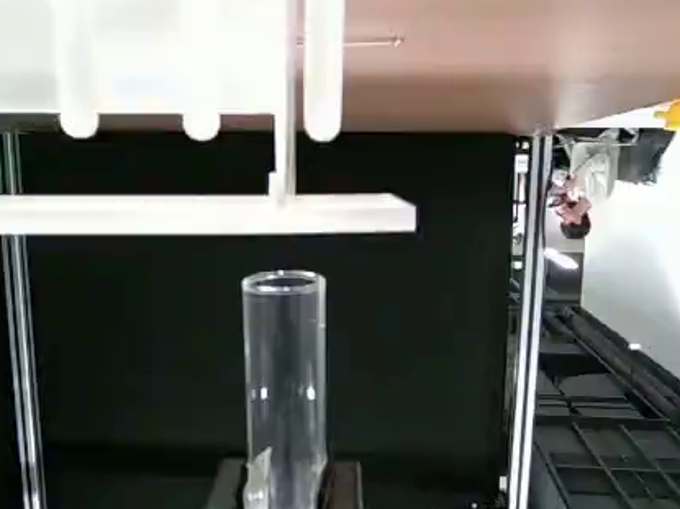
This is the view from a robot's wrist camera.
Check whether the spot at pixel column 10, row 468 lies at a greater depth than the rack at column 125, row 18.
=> Yes.
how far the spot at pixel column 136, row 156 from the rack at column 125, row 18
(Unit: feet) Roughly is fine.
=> Around 4 ft.
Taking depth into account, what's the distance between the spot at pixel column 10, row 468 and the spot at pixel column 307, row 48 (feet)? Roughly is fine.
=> Around 5 ft.
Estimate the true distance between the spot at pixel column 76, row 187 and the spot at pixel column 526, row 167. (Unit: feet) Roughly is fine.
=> Around 3 ft.
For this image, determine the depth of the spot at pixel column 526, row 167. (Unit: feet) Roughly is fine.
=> Around 4 ft.
